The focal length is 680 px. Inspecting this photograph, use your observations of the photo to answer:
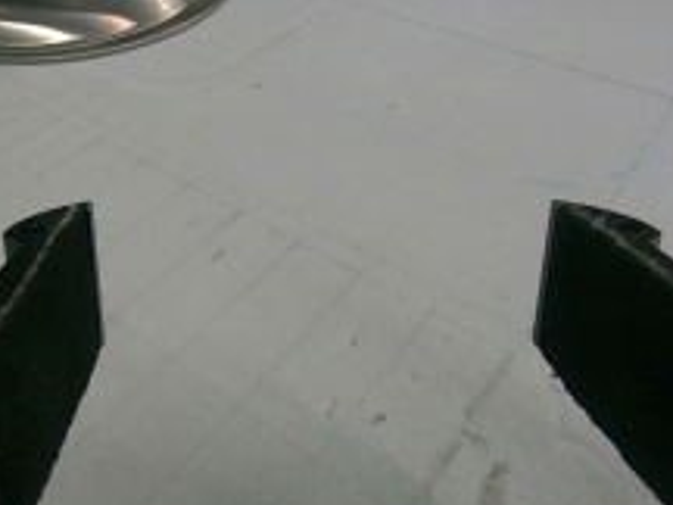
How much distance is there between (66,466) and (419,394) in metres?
0.073

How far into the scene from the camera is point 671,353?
0.078 m

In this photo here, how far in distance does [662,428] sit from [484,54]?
0.200 m

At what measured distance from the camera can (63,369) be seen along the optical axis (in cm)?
8.3

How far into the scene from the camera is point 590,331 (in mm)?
94

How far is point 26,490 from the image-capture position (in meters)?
0.072

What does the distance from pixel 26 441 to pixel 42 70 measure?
0.202 metres

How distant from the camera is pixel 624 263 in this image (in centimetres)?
8.6

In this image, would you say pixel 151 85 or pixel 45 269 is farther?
pixel 151 85

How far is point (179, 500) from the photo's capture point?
127mm

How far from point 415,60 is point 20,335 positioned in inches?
8.19

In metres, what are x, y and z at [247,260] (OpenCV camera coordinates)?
(-0.023, 0.002, 0.173)

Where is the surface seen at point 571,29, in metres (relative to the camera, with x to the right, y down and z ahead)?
(0.091, -0.087, 0.273)

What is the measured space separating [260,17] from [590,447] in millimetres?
205

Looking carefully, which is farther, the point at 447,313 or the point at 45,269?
the point at 447,313

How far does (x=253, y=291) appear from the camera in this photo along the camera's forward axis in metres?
0.166

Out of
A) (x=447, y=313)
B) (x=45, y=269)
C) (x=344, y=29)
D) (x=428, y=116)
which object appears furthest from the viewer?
(x=344, y=29)

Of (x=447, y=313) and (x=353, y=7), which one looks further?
(x=353, y=7)

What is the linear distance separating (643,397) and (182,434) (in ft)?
0.287

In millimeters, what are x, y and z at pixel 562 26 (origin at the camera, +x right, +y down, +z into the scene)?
(88, -89, 276)

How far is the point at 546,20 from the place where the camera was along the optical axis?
0.914 feet

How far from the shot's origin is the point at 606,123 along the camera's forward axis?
22.7 cm

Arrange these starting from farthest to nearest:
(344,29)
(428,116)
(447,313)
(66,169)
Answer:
(344,29) > (428,116) > (66,169) > (447,313)
